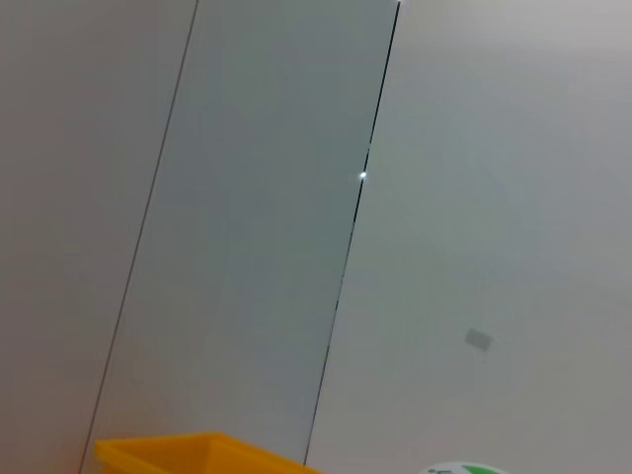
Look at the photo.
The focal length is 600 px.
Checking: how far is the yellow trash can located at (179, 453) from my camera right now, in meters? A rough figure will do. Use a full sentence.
The estimated depth of the yellow trash can located at (179, 453) from the camera is 0.52 meters.
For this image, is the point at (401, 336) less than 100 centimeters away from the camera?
yes
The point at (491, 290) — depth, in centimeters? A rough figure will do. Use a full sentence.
From where the picture was taken, the point at (491, 290) is about 76 centimeters away.
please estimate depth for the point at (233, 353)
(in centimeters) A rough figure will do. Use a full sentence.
The distance from the camera to the point at (233, 353) is 64 centimeters.
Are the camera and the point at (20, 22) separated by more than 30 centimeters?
yes
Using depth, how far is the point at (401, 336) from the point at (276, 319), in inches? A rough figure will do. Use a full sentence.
A string stretched from the point at (401, 336) to the point at (276, 319) would measure 7 inches.
